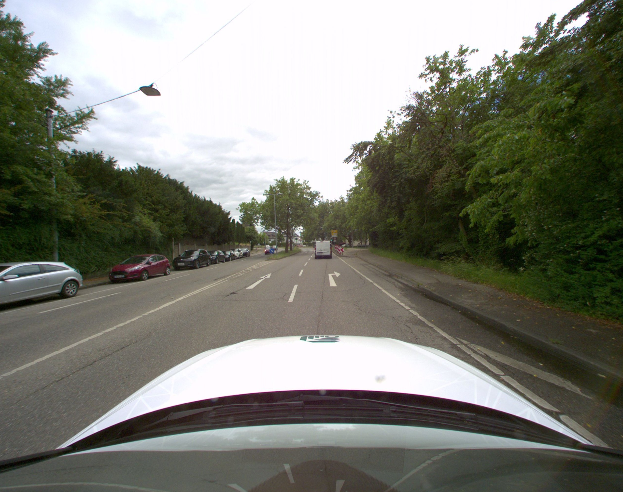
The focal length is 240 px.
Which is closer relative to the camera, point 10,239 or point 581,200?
point 581,200

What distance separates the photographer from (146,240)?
18394 millimetres

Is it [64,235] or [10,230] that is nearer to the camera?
[10,230]

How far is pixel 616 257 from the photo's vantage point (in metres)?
4.32

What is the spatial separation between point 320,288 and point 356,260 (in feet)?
49.0

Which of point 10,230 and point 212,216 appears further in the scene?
point 212,216

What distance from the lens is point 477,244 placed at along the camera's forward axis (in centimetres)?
1051

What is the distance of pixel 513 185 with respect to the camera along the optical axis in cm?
562

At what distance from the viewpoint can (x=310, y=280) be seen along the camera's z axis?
10531 millimetres

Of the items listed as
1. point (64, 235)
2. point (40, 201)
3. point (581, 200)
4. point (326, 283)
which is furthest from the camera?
point (64, 235)

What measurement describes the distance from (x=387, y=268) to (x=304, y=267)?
544 cm

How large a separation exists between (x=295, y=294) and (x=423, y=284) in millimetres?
4496

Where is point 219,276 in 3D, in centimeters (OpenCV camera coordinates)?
(-512, 168, 1333)

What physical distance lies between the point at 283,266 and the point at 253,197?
85.3 feet

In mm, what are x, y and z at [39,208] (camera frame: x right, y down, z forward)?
(-12378, -1681, 11118)

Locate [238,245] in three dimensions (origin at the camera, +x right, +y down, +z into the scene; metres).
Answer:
(-15.93, -0.03, 52.33)

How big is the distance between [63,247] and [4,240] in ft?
8.83

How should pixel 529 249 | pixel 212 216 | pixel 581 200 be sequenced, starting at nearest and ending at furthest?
pixel 581 200
pixel 529 249
pixel 212 216

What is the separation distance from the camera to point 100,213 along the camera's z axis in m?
13.6

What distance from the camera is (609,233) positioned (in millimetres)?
4658

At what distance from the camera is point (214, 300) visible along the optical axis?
22.9ft

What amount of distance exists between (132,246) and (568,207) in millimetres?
22517

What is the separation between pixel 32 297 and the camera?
791 cm
